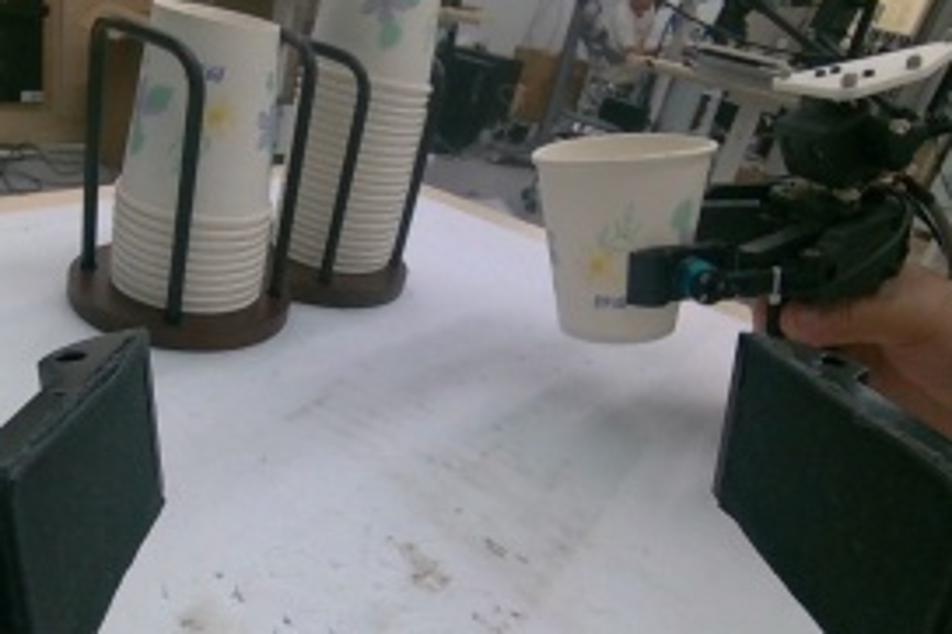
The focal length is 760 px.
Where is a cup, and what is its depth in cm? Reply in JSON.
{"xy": [621, 183], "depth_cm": 30.3}
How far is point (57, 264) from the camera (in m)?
0.391
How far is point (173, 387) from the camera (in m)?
0.311
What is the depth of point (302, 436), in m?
0.300
